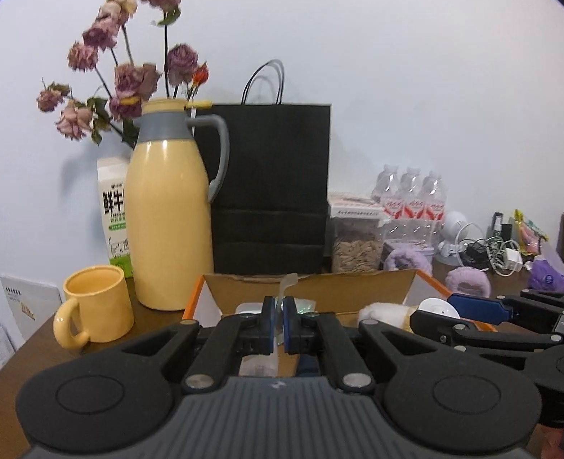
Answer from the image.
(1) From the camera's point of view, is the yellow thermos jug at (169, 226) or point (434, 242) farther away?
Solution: point (434, 242)
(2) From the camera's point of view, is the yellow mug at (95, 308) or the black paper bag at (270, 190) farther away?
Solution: black paper bag
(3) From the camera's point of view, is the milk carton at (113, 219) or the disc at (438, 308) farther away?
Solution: milk carton
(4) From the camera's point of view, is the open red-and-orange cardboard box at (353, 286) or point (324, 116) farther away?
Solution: point (324, 116)
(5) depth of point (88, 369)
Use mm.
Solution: 52
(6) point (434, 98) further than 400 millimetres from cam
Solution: yep
